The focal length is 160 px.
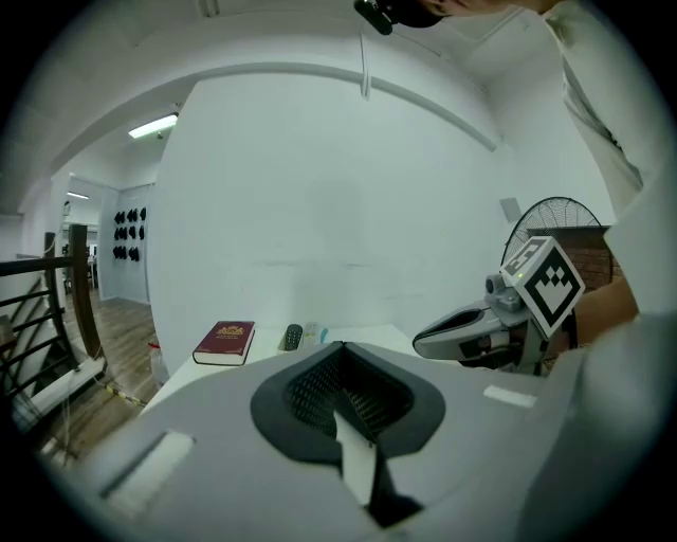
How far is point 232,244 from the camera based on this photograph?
56.1 cm

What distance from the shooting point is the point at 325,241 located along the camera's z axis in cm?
63.6

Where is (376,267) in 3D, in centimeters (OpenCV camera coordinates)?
(16.1, -0.5, 68.9)

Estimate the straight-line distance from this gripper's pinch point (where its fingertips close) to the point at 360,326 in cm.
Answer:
62.9

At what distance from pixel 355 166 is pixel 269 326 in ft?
2.577

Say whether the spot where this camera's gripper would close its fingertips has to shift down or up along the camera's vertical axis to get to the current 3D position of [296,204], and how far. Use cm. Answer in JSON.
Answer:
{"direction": "up", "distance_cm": 30.7}

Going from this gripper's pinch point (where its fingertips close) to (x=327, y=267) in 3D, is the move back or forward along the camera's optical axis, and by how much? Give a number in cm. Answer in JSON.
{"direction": "forward", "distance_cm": 53.6}

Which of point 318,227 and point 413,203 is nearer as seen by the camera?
point 318,227

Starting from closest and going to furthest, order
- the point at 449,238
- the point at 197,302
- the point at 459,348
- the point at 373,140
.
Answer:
the point at 459,348, the point at 197,302, the point at 373,140, the point at 449,238

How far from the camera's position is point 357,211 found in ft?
2.140

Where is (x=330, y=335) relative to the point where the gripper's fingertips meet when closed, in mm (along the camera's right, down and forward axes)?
(-44, 216, 504)

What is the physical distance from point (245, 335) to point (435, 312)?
90.2 centimetres

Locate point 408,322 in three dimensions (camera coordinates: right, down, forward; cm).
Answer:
(35.3, 27.5, 75.0)

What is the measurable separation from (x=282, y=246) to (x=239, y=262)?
18.8 centimetres

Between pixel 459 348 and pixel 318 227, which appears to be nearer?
pixel 459 348

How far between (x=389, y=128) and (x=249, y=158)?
0.702m

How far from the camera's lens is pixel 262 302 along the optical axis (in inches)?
23.74

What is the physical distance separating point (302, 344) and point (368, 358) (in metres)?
0.357

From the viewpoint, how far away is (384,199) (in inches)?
26.56

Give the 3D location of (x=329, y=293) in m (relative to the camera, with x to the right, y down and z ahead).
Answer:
(-0.041, 0.106, 0.656)

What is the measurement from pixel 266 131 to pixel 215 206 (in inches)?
15.59

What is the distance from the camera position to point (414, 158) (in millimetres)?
693

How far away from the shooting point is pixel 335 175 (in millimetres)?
620

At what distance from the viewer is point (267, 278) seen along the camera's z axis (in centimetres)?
60.1

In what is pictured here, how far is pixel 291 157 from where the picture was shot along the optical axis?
574 mm

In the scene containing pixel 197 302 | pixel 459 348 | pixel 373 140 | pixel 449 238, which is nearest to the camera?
pixel 459 348
